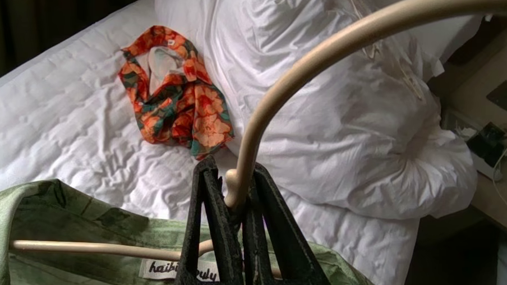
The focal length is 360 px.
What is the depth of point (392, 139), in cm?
91.5
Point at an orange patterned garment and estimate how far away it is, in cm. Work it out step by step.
Location: (181, 111)
Edges: (135, 117), (207, 75)
Apparent size = √((207 − 135)² + (117 − 75)²) = 83 px
Physical size ≈ 22.7 cm
Distance from the camera = focal length × physical size / apparent size = 360 × 22.7 / 83 = 98.5 cm
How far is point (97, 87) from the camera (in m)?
0.986
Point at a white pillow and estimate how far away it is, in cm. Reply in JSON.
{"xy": [358, 151], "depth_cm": 89.0}
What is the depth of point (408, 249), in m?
1.015
